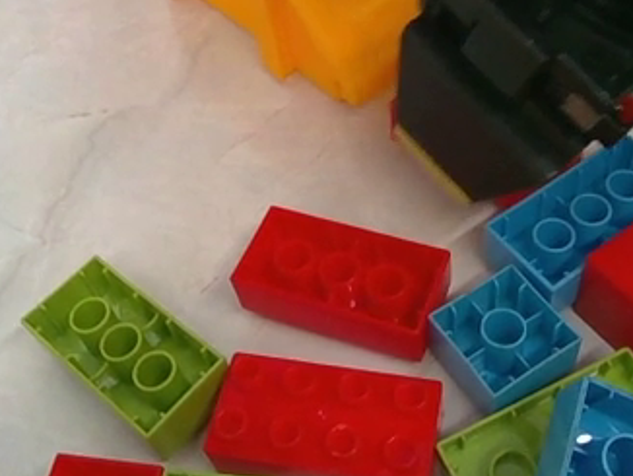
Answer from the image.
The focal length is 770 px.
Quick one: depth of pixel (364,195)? 28.6cm
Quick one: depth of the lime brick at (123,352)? 24.5cm
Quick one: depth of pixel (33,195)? 31.1cm
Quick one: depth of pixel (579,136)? 19.9cm
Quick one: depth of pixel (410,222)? 27.5cm
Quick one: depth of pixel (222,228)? 28.6cm
